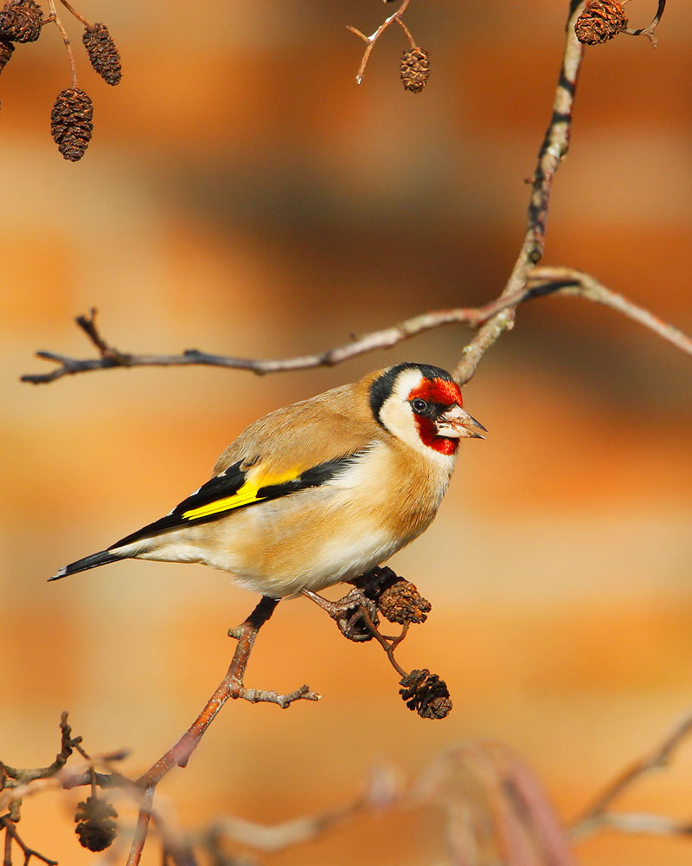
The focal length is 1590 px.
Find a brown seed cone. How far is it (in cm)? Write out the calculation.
Position in the image: (72, 123)
Edge pixels: (71, 161), (73, 87)
Size in pixels = √((73 − 71)² + (161 − 87)²) = 74 px
Real size ≈ 1.7 cm
Distance from the camera = focal length × real size ÷ size in pixels = 1590 × 1.7 ÷ 74 = 36.5 cm
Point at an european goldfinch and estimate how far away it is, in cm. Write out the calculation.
Position in the image: (317, 485)
Edge pixels: (50, 578), (465, 412)
Size in pixels = √((465 − 50)² + (578 − 412)²) = 447 px
Real size ≈ 14.2 cm
Distance from the camera = focal length × real size ÷ size in pixels = 1590 × 14.2 ÷ 447 = 50.5 cm
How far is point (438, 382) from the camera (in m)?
0.508
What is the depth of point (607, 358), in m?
0.669
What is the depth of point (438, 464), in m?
0.521
